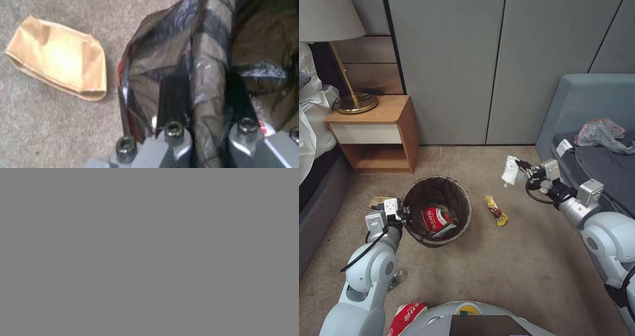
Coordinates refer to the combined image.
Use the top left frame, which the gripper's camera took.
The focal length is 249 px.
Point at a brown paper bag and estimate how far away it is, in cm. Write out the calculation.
Location: (58, 58)
Opposite edges: (13, 34), (106, 75)
Apparent size = sqrt((106 - 13)^2 + (75 - 34)^2) = 102 px
True size ≈ 18.4 cm
Distance = focal length * true size / apparent size = 249 * 18.4 / 102 = 44.9 cm
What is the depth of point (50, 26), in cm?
48.4
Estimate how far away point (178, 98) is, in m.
0.119
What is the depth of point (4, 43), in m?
0.520
